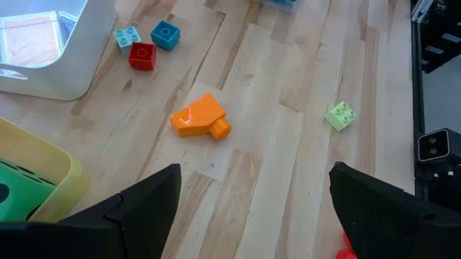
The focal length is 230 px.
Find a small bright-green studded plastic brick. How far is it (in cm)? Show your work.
Position in the image: (341, 115)
Opposite edges: (332, 125), (349, 107)
Size in pixels = √((349 - 332)² + (125 - 107)²) = 25 px
Real size ≈ 3.8 cm
Distance = focal length · real size / size in pixels = 230 · 3.8 / 25 = 35.0 cm
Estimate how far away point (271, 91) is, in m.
0.37
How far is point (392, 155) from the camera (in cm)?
35.8
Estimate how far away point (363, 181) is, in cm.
8.2
